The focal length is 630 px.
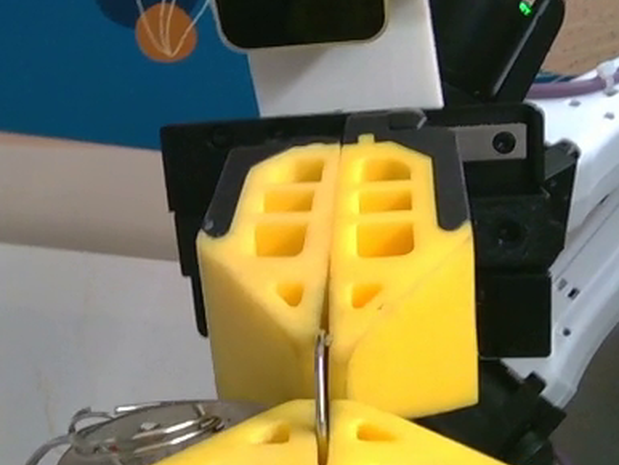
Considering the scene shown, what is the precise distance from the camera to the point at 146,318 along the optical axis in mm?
656

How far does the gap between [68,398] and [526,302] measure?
1.620ft

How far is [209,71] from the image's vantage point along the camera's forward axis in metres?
0.651

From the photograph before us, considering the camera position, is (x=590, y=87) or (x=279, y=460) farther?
(x=590, y=87)

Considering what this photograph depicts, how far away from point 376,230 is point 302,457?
48 millimetres

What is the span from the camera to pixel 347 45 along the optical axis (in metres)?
0.164

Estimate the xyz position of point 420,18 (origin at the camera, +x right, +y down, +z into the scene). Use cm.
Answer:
(2.8, -5.5, 15.8)

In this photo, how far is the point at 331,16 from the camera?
0.150 meters

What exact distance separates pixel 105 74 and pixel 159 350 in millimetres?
291

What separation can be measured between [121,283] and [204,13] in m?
0.302

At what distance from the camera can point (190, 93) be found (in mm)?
665

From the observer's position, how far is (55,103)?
0.673 meters

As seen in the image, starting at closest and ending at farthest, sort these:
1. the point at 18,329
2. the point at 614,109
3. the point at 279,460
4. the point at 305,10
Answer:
the point at 279,460 < the point at 305,10 < the point at 614,109 < the point at 18,329

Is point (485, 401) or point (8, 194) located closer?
point (485, 401)

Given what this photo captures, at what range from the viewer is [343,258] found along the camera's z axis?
0.348 ft

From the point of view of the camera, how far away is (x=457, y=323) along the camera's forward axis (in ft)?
0.349

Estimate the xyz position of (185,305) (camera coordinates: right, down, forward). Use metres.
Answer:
(-0.133, 0.077, 0.680)

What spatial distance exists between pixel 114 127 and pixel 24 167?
120mm

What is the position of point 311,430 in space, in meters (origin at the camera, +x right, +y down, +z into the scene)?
(0.000, 0.025, 0.082)

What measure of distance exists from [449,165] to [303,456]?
72 millimetres

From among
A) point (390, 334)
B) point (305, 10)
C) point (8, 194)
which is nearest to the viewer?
point (390, 334)

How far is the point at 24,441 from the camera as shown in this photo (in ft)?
1.696

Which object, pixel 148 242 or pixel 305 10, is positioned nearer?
pixel 305 10
